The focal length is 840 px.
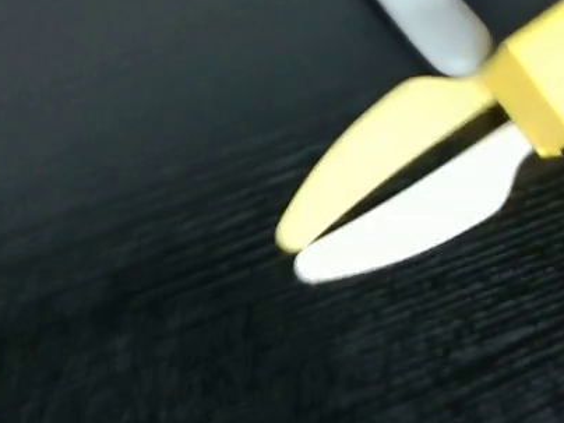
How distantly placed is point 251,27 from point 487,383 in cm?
14.3

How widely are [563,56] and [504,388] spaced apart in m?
0.104

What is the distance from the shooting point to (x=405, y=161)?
0.920ft

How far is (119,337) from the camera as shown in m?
0.275

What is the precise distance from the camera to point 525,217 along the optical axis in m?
0.274

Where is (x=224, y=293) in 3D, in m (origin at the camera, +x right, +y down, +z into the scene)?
(-0.019, 0.027, 0.275)

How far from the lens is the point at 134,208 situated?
11.11 inches

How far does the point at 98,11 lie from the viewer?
11.72 inches

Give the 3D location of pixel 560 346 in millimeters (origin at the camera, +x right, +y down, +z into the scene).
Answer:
(89, 43, 266)

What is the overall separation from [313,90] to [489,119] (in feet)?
0.196

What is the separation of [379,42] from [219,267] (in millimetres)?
94

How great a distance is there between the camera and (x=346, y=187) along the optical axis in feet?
0.917

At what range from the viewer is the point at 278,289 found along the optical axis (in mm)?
276

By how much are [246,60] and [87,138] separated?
2.35 inches

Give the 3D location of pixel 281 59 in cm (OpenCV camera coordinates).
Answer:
(0.0, -5.2, 29.1)

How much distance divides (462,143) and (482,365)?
0.074m

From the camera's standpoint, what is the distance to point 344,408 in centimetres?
26.6

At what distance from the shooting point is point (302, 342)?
27.2cm
